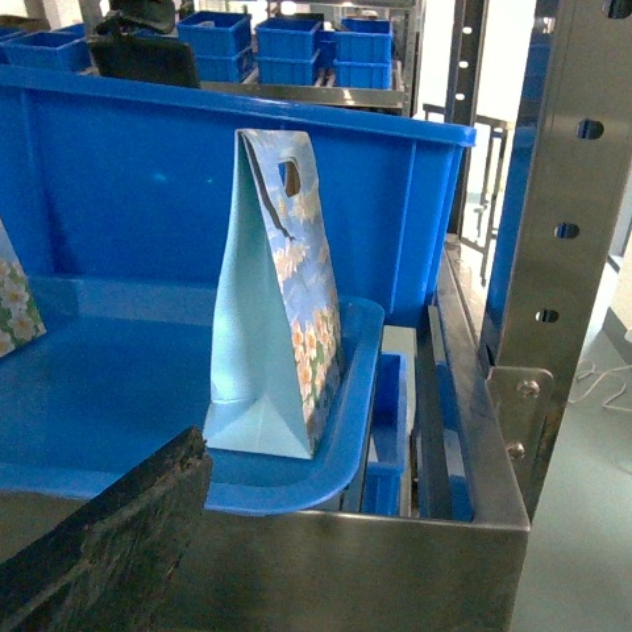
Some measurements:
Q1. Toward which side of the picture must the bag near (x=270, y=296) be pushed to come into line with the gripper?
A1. Right

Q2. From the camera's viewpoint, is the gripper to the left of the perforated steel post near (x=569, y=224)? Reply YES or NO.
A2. YES

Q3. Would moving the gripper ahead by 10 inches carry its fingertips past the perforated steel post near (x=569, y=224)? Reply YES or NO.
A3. YES

